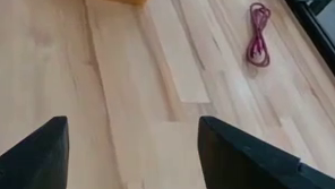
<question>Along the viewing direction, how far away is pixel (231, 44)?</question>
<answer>54.0 cm</answer>
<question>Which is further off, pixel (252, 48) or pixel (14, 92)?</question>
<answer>pixel (252, 48)</answer>
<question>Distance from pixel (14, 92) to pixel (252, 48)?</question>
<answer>34.7 cm</answer>
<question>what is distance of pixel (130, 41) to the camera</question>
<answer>45.2 cm</answer>
